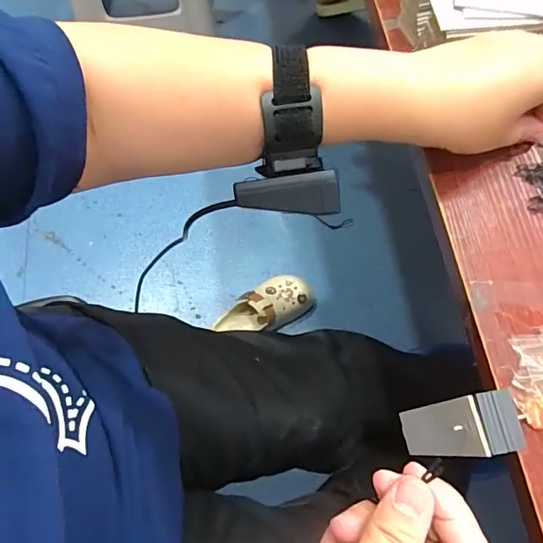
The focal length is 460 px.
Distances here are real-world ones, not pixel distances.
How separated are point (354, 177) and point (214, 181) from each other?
363mm

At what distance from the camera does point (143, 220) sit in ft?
3.728

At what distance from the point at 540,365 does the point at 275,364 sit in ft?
0.954

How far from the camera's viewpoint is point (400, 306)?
101.6 centimetres

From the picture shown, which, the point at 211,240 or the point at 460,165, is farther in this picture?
the point at 211,240

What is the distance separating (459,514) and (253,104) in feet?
0.752

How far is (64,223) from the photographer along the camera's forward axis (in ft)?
3.667

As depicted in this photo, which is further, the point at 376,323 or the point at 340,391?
the point at 376,323

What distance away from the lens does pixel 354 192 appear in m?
1.183

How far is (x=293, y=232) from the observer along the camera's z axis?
1117mm

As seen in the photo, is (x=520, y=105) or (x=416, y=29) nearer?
(x=520, y=105)

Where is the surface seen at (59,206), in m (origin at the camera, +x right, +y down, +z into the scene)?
(-0.533, -0.164, 1.121)

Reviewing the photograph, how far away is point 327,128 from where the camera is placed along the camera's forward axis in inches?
11.35

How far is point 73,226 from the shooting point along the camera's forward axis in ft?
3.669

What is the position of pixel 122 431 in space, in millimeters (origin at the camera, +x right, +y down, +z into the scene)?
(-113, 120, 339)

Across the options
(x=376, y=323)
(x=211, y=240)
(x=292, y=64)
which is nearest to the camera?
(x=292, y=64)

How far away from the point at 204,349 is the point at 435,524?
1.083 feet

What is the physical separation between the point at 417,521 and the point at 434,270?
3.010ft

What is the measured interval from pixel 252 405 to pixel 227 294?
1.946ft

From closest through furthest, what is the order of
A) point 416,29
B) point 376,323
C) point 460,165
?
point 460,165
point 416,29
point 376,323

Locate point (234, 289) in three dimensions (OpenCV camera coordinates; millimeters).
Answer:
(-90, 42, 1068)

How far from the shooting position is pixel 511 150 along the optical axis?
1.128ft

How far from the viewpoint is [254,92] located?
0.266 metres
